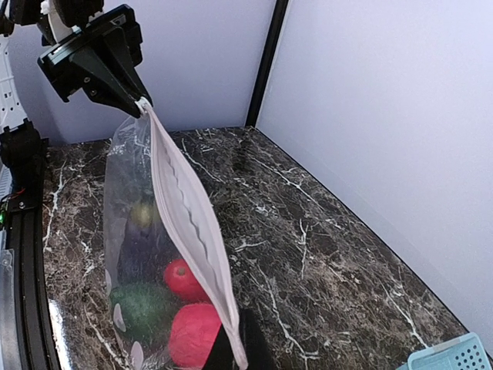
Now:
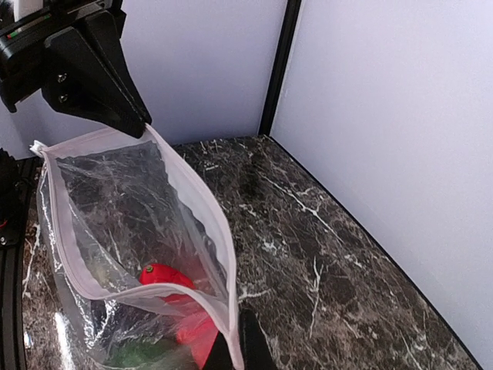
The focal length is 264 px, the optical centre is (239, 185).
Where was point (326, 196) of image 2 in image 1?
[307, 174]
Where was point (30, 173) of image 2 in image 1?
[41, 151]
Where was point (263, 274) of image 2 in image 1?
[258, 229]
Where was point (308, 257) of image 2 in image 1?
[295, 218]
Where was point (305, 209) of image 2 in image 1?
[289, 183]
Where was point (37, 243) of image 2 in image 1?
[55, 207]
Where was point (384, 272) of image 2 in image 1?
[360, 234]
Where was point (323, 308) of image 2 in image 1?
[311, 257]
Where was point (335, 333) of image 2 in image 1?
[323, 276]
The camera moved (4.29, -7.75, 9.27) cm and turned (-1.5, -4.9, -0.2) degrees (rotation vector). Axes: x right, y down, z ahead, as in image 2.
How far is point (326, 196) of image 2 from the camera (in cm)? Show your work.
Match in image 1: (307, 174)
Lens distortion: small
Without the rotation = (307, 174) rotated by (1.5, 4.9, 0.2) degrees = (332, 167)
Shift in y = 167 - 196 = -29 px
Pixels from centre = 167 - 185 = -18 px
Depth = (focal length · move down - pixels from centre · move ahead) / shift = (264 · (-7.75) - (-18) · 9.27) / (-29) = (-2046 - (-166.86)) / (-29) = -1879.14 / (-29) = 64.8 cm
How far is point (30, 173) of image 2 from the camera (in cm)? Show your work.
Match in image 1: (41, 151)
Lens distortion: too large to triangulate
Depth by eye ≈ 52.4 cm
